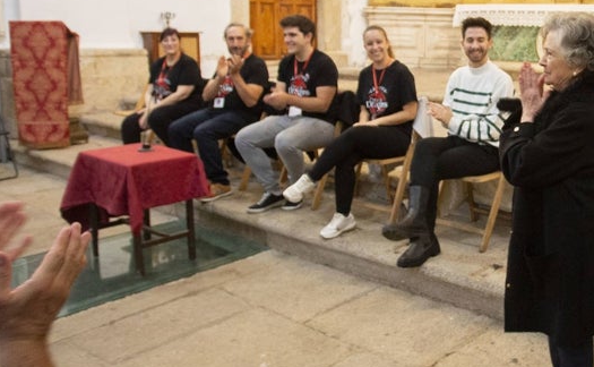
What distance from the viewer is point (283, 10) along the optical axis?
989 centimetres

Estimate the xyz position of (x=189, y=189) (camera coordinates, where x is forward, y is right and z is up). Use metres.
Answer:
(4.41, -0.63, -0.04)

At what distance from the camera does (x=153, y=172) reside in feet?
13.9

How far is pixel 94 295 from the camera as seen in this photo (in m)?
4.00

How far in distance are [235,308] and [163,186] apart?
913 millimetres

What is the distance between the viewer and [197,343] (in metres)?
3.39

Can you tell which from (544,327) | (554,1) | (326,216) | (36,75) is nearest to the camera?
(544,327)

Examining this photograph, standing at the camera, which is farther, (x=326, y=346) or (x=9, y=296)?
(x=326, y=346)

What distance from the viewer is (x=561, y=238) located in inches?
95.1

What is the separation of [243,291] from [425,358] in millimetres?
1167

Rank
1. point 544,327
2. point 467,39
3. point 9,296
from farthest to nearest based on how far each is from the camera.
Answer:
point 467,39, point 544,327, point 9,296

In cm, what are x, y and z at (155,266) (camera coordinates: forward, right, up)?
(441, -82, -48)

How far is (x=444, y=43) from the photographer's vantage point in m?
10.3

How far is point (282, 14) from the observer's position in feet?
32.5

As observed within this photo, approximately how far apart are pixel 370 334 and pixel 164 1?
5952mm

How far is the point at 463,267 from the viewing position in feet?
12.4

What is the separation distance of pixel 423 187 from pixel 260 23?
6.27m

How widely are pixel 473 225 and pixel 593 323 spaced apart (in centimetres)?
202

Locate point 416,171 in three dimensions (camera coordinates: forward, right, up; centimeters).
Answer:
(390, 62, 6)

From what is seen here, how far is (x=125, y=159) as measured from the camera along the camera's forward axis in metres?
4.27

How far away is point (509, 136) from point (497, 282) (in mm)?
1218

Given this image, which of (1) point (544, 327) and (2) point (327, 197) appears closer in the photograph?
(1) point (544, 327)

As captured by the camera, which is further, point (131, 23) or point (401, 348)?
point (131, 23)
